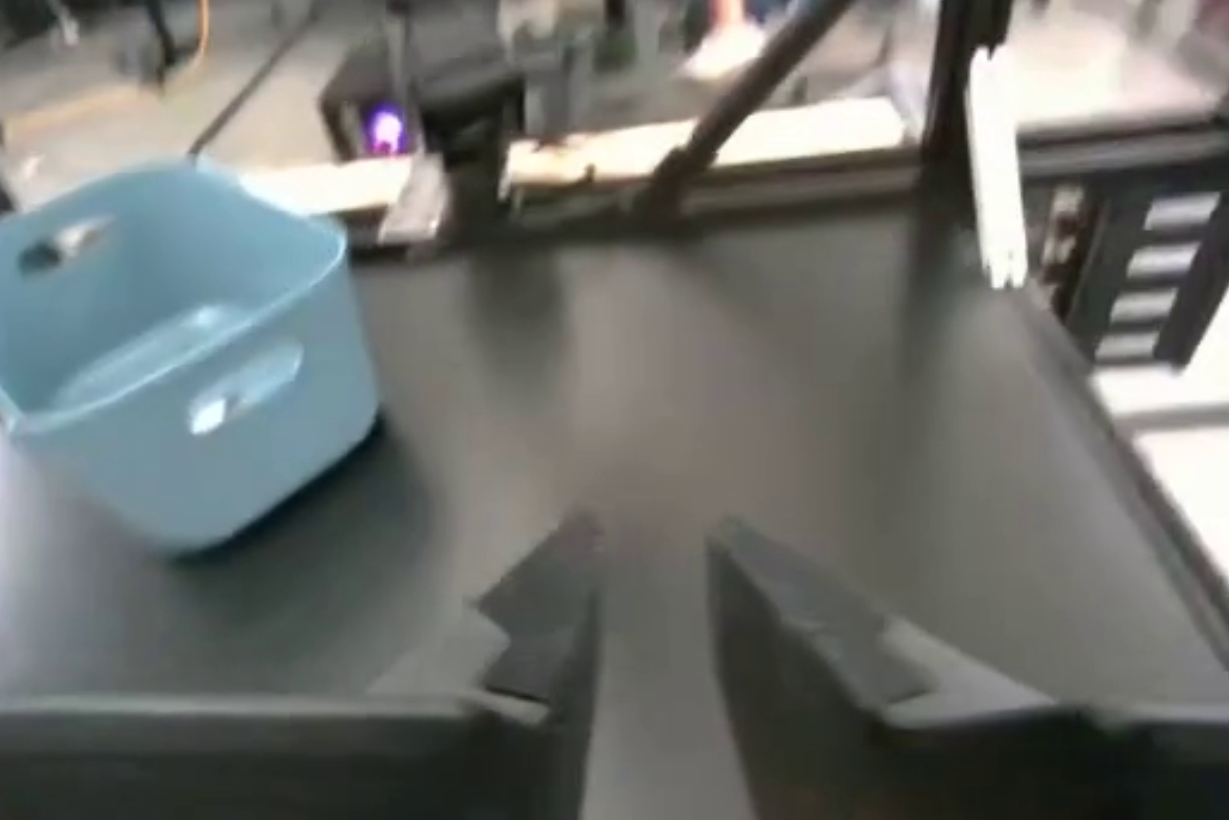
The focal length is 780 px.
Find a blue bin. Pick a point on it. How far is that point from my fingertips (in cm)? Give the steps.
Where the fingertips would meet: pixel (656, 557), depth ≈ 11.0 cm
Blue bin: pixel (147, 341), depth ≈ 61.8 cm
Ahead = object depth - fingertip depth = 61.8 - 11.0 = 50.8 cm
Right of the fingertips ≈ -36.1 cm
Down from the fingertips ≈ -8.3 cm
Total distance = √(ahead² + right² + down²) = √(50.8² + (-36.1)² + (-8.3)²) = 62.9 cm
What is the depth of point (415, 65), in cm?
56.4
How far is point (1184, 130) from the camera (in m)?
0.66
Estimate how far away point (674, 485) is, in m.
0.44
